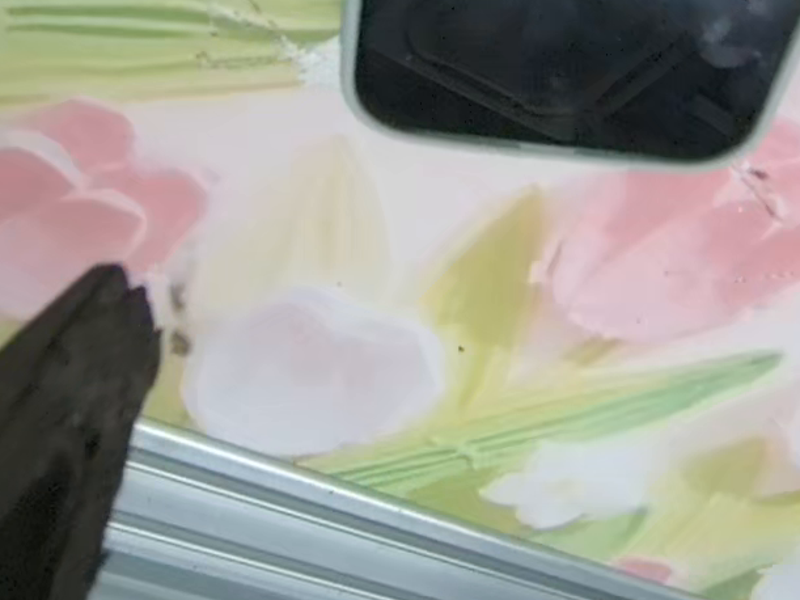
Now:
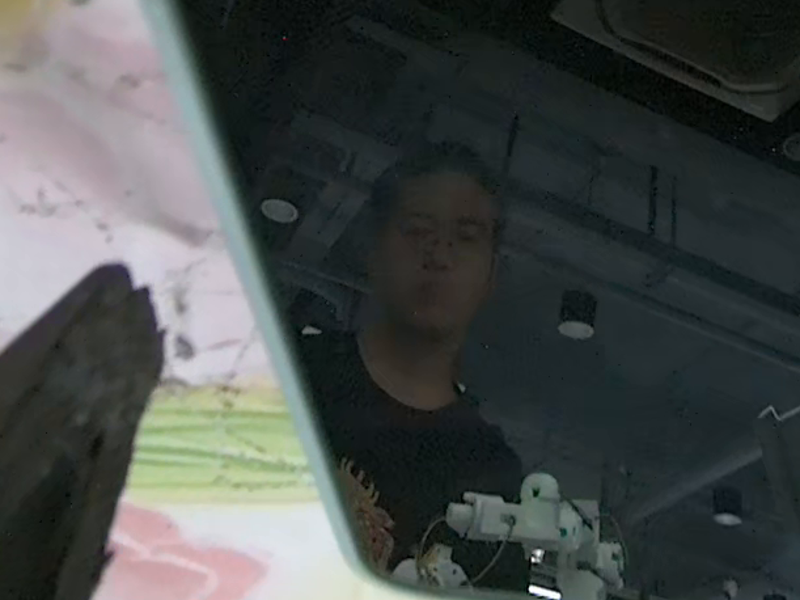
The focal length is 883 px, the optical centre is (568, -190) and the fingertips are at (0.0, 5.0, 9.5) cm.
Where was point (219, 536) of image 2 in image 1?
[171, 152]
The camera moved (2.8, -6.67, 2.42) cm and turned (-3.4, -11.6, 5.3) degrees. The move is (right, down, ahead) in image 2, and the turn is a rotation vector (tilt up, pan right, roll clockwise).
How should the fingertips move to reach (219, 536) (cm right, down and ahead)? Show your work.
Match in image 1: (171, 152)
Lens distortion: small
With the camera's turn undone = (171, 152) rotated by (3.4, 11.6, -5.3) degrees = (404, 98)
Parallax in y = 98 - 536 = -438 px
Pixels from centre = 98 - (-190) = 288 px
Depth = (focal length * move down - pixels from centre * move ahead) / parallax = (883 * (-6.67) - 288 * 2.42) / (-438) = (-5889.61 - 696.96) / (-438) = -6586.57 / (-438) = 15.0 cm
Right of the camera ~ -5.9 cm
Down from the camera ~ 11.6 cm
Offset = (right, down, depth) - fingertips = (-5.9, 11.6, 15.0) - (0.0, 5.0, 9.5) = (-5.9, 6.6, 5.5) cm
Would the fingertips close on that exact spot? no
